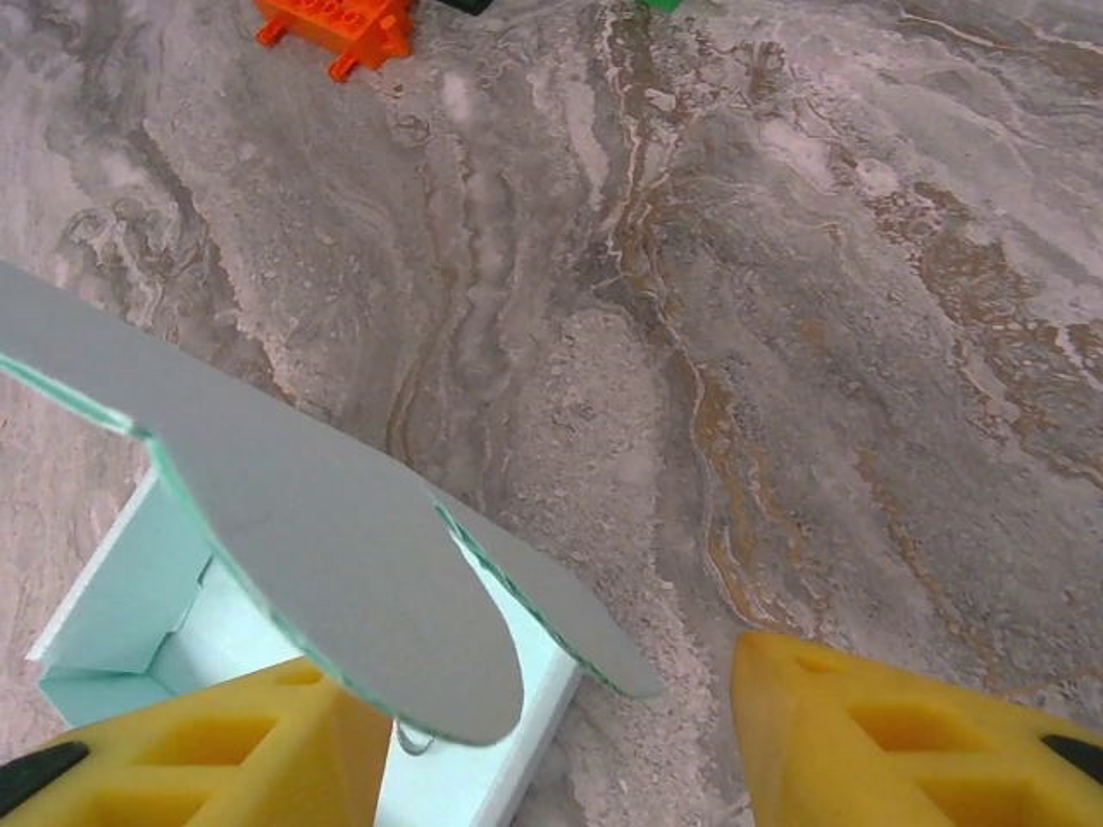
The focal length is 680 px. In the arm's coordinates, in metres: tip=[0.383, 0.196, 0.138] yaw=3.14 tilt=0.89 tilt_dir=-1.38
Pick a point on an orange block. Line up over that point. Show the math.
Orange block: pixel (335, 28)
Where the gripper would land: (654, 691)
Offset right in the image ≈ -0.128 m
Offset up in the image ≈ 0.302 m
Image right, in the arm's axes = (cos(yaw), sin(yaw)) = (cos(3.14), sin(3.14)) = (-1.000, 0.002)
Image up, in the arm's axes = (-sin(yaw), cos(yaw)) = (-0.002, -1.000)
Move = offset right · image right + offset up · image up = -0.128 · (-1.000, 0.002) + 0.302 · (-0.002, -1.000) = (0.127, -0.302) m
Target = tip + move = (0.383, 0.196) + (0.127, -0.302) = (0.510, -0.106) m
Distance to move = √(0.127² + (-0.302)²) = 0.328 m
Lined up to begin with (within 0.02 m)? 0.328 ≥ 0.02, so no
